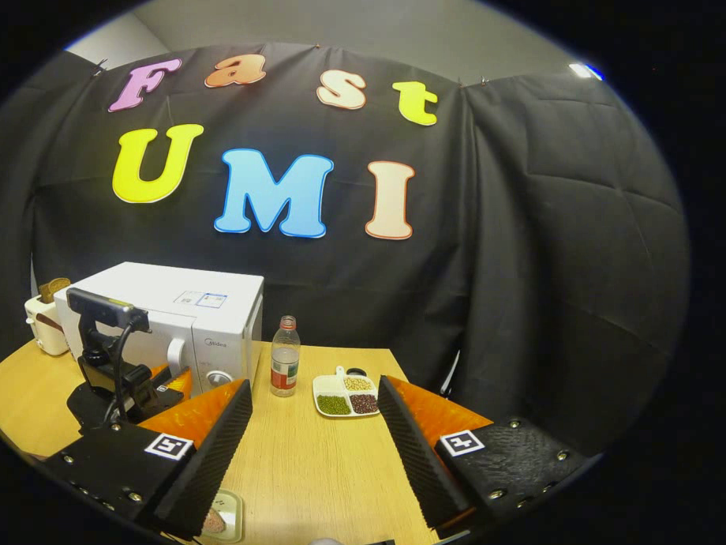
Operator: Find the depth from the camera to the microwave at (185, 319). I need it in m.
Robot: 0.300 metres
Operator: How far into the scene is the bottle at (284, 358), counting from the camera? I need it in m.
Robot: 0.450 metres
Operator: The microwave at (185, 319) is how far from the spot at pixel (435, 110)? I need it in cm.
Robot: 116.0 centimetres
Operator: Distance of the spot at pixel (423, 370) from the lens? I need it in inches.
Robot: 32.8 inches
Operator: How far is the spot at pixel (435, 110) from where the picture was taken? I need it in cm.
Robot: 82.5 centimetres
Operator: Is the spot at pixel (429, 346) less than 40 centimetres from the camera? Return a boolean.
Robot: false
